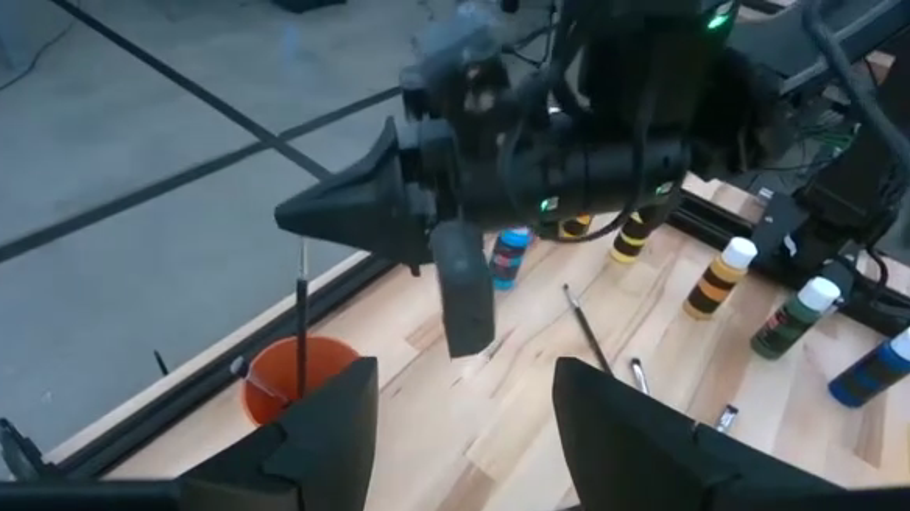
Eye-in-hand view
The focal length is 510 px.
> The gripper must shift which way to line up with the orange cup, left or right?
From the hand's current position, the orange cup is to the left.
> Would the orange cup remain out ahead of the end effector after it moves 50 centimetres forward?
Nope.
